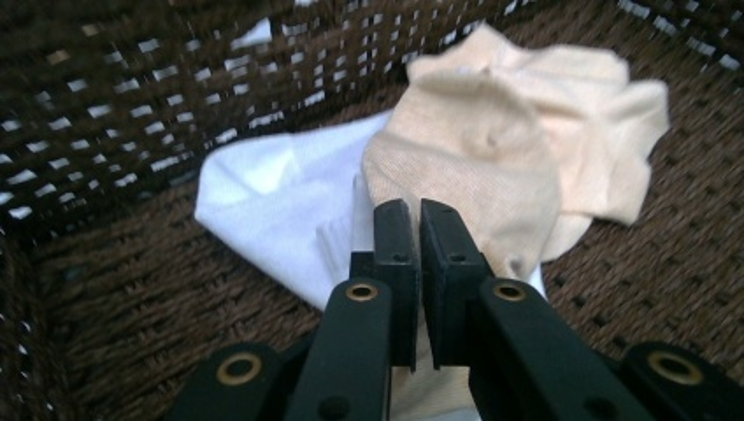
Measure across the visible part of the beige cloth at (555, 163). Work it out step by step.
Real span ≈ 12.0 cm
Endpoints: (410, 88), (639, 207)
Span in pixels = √((639 - 410)² + (207 - 88)²) = 258 px
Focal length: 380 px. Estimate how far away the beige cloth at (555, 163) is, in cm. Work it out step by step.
Distance from the camera = focal length · real span / span in pixels = 380 · 12.0 / 258 = 17.7 cm
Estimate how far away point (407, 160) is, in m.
0.142
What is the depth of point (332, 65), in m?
0.191
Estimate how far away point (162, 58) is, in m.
0.144
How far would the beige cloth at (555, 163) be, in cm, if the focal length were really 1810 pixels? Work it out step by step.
Distance from the camera = focal length · real span / span in pixels = 1810 · 12.0 / 258 = 84.2 cm
